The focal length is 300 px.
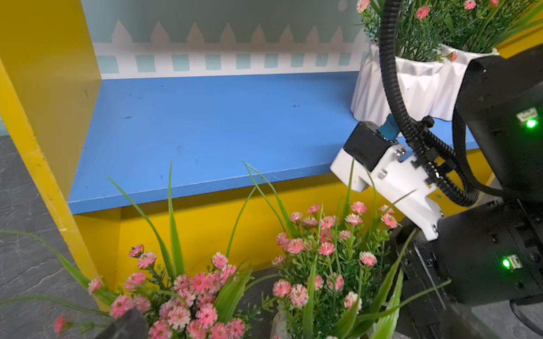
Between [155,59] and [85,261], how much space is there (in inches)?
15.52

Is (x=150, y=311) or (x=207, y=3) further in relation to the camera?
(x=207, y=3)

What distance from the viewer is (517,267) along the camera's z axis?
154mm

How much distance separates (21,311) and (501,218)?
0.41 meters

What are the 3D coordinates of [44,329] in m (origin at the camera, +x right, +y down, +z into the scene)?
(-0.210, 0.139, 0.296)

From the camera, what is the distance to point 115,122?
303 mm

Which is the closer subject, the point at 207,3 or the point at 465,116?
the point at 465,116

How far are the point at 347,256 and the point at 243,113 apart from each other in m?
0.21

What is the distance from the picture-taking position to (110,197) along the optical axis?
229mm

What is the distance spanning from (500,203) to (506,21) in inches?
9.71

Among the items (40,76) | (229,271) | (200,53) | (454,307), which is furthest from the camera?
(200,53)

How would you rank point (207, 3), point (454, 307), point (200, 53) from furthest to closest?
point (200, 53)
point (207, 3)
point (454, 307)

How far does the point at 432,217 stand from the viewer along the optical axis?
0.19m

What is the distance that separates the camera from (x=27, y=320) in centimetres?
30.2

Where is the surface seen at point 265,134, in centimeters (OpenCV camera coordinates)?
(-0.5, -3.5, 30.8)

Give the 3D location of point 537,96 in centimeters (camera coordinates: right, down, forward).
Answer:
(10.9, -2.8, 11.1)

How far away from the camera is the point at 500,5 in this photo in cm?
28.1

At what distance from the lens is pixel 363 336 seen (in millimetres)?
177

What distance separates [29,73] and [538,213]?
300mm

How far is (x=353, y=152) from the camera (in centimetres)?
21.9

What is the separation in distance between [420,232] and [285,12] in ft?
1.66

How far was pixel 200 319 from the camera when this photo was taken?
15.2 cm

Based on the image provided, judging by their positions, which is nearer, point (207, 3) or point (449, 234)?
point (449, 234)
